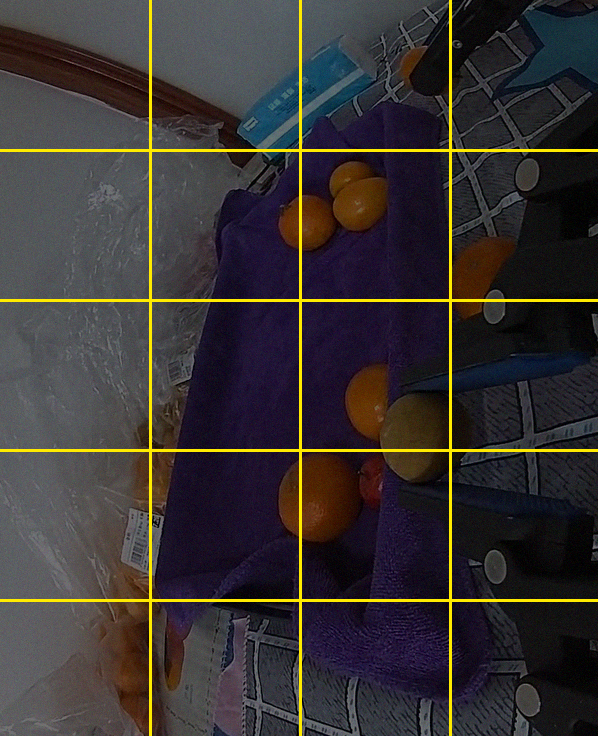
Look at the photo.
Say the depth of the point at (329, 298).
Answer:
about 28.8 cm
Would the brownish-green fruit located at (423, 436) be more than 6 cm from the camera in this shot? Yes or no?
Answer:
yes
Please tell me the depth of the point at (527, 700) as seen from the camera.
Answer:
about 5.4 cm
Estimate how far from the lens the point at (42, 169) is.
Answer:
about 49.6 cm
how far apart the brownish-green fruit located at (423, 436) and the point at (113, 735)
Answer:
about 31.3 cm
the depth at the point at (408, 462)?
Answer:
about 10.7 cm
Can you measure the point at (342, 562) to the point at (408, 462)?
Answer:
about 9.3 cm
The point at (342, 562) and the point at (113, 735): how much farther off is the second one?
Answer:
about 3.6 cm
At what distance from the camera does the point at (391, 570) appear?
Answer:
about 12.9 cm
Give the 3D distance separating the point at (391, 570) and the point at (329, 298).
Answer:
about 19.3 cm
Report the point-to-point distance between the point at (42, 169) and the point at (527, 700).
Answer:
about 68.5 cm
